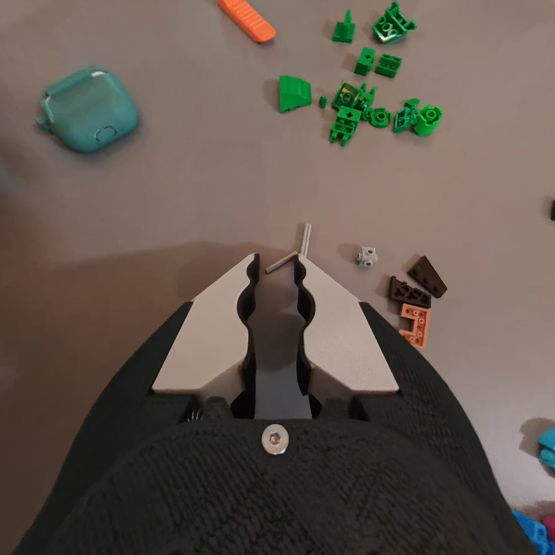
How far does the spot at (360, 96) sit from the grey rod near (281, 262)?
approx. 0.138 metres

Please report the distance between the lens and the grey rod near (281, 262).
approx. 0.154 metres

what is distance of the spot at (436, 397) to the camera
approx. 0.062 metres

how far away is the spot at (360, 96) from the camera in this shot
approx. 0.172 metres

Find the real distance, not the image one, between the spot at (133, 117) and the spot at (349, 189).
approx. 0.164 metres

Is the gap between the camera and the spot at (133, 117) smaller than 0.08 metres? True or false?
false

